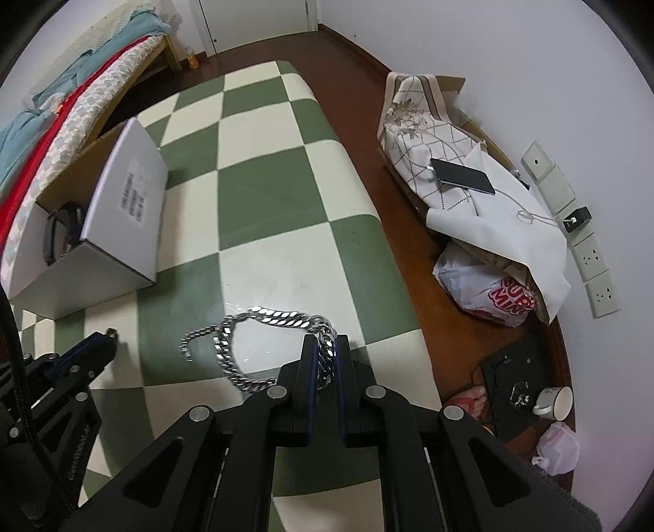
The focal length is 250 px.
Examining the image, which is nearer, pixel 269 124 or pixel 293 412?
pixel 293 412

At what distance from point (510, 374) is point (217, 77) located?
86.5 cm

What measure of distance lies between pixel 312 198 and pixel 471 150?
1.969 ft

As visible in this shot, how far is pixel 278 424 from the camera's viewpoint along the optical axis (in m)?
0.066

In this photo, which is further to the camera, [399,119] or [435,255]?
[435,255]

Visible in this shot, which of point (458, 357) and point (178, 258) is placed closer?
point (178, 258)

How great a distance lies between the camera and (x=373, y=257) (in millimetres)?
153

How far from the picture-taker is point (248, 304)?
0.479ft

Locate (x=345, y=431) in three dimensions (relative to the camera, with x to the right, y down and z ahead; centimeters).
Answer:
(0.6, 4.5, 6.4)

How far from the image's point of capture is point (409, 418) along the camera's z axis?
0.061m

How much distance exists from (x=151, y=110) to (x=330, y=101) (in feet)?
2.854

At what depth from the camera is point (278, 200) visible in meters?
0.170

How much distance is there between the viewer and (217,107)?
22.4cm

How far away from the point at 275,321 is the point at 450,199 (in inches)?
18.71

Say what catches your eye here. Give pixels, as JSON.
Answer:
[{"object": "chain", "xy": [261, 314]}]

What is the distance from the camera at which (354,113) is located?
2.833 ft

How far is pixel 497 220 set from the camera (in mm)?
391

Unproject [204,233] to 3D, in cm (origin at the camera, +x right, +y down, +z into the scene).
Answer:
(-8.7, -3.2, 16.5)
